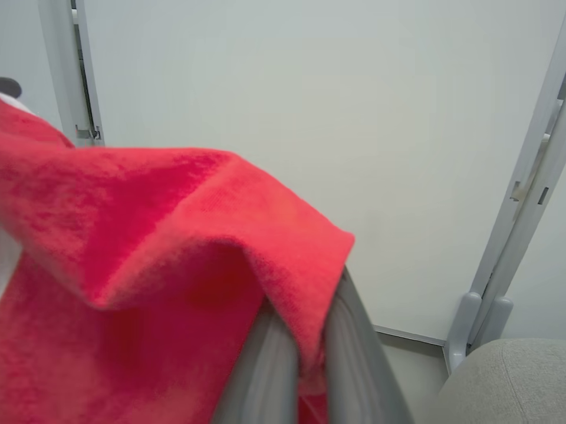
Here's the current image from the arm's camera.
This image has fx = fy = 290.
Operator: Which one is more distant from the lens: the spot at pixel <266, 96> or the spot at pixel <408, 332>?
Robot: The spot at pixel <408, 332>.
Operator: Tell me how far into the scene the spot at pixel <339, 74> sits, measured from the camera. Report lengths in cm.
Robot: Roughly 55.0 cm.
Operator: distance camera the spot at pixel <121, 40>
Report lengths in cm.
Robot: Roughly 64.9 cm.
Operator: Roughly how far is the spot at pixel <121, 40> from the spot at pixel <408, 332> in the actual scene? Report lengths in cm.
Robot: Roughly 96.8 cm.
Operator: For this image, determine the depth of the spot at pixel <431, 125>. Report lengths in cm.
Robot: Roughly 53.8 cm.
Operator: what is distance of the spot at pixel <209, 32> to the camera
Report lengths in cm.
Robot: Roughly 58.6 cm.
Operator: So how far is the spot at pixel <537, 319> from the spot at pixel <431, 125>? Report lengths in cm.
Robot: Roughly 50.5 cm.
